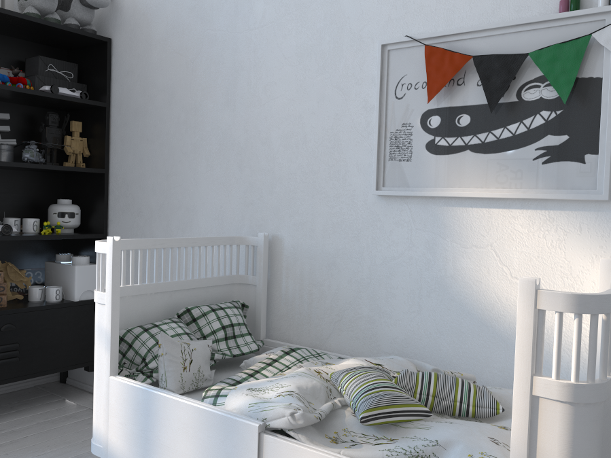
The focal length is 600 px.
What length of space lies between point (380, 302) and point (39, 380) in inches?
77.0

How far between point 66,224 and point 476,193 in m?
1.91

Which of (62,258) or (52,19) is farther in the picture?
(62,258)

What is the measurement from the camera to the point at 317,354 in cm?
186

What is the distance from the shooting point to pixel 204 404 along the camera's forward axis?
1494 mm

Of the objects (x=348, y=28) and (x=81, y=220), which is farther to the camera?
(x=81, y=220)

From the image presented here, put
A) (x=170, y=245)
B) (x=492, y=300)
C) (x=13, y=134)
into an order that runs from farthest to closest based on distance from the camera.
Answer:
1. (x=13, y=134)
2. (x=170, y=245)
3. (x=492, y=300)

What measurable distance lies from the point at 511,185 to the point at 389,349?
2.15 feet

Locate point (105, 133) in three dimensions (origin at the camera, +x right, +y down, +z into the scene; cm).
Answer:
(-92, -44, 282)

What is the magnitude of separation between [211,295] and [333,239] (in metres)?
0.49

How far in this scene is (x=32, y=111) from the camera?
9.47 feet

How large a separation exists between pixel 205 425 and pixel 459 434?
0.61m

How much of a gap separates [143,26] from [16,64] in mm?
640

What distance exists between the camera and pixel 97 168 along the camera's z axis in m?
2.86

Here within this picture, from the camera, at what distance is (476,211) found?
176 cm

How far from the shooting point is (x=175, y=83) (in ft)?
8.40

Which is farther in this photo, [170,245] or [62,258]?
[62,258]

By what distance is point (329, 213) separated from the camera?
6.82 feet

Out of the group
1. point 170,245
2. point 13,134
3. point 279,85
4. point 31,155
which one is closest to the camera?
point 170,245

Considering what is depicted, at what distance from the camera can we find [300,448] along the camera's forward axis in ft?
4.27

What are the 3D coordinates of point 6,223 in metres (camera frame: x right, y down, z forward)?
(-1.28, -0.02, 2.62)

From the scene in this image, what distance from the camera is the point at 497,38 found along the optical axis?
5.54 feet

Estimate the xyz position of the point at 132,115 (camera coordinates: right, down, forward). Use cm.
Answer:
(-78, -51, 274)
